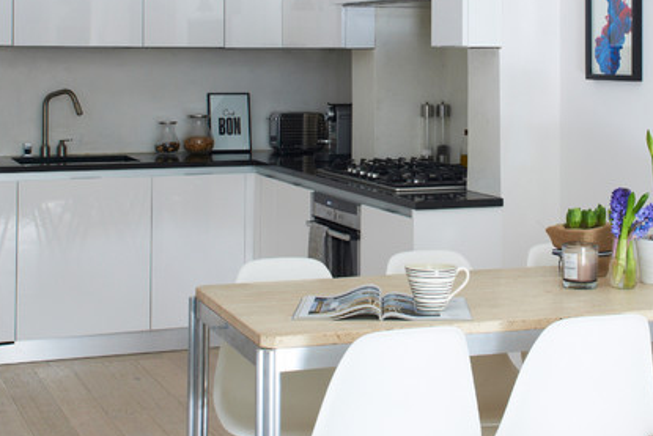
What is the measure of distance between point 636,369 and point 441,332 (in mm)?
507

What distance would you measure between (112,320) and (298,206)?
3.59ft

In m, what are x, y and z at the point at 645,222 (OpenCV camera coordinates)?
(0.87, 0.02, 3.41)

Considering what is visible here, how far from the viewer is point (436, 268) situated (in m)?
3.13

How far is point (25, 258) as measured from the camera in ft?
19.8

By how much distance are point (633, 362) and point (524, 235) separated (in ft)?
6.02

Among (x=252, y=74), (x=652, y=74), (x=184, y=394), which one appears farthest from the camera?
(x=252, y=74)

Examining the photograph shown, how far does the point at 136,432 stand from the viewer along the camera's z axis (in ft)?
16.3

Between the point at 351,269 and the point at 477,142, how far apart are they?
2.58 ft

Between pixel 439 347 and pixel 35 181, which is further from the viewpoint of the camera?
pixel 35 181

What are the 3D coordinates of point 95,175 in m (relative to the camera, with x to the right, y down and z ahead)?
(-1.07, -0.20, 6.08)

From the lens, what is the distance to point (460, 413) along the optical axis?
2.89 metres

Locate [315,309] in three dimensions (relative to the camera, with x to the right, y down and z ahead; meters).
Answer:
(-0.02, 0.22, 3.13)

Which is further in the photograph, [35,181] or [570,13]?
[35,181]

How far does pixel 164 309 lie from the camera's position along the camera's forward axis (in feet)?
20.4

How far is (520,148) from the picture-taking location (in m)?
4.70

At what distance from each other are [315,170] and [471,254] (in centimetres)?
123

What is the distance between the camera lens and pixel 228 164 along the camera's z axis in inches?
248

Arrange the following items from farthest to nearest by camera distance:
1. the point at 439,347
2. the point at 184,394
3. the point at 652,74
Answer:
the point at 184,394, the point at 652,74, the point at 439,347

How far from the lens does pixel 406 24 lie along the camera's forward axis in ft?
19.3

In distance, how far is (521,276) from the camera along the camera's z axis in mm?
3655

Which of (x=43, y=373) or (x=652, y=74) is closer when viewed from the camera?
(x=652, y=74)

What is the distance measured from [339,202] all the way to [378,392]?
2565 millimetres
